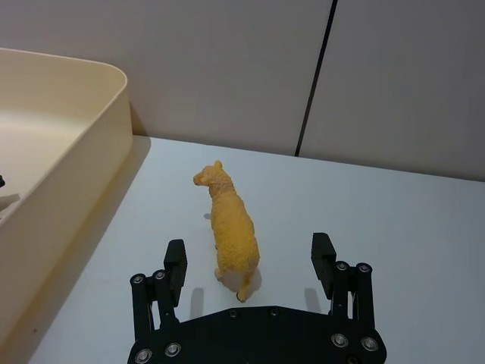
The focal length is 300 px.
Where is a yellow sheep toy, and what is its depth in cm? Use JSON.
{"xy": [231, 231], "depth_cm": 19.4}
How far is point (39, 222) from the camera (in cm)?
18.1
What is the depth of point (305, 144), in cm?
35.3
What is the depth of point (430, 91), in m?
0.299
